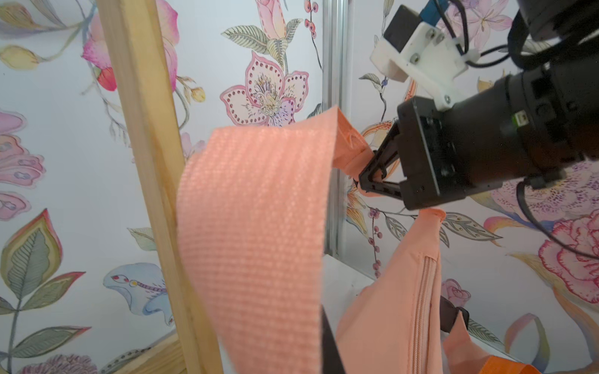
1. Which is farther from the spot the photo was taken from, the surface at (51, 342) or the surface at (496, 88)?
The surface at (51, 342).
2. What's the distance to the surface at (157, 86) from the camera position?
5.2 inches.
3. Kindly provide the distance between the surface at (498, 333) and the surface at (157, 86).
20.8 inches.
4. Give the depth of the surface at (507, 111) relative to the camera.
5.1 inches.
